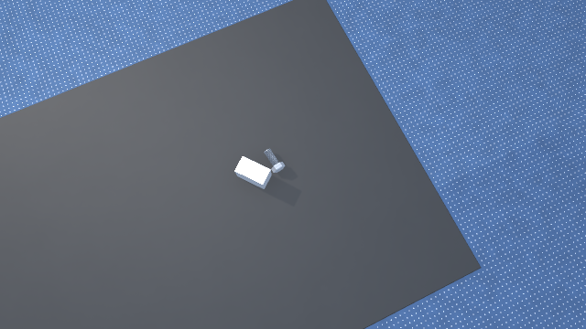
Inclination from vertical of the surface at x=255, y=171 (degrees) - 90 degrees
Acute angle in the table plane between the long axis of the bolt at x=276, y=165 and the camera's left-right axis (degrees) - 57 degrees
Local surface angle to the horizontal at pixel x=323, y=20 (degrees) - 0 degrees
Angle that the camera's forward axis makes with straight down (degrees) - 15 degrees
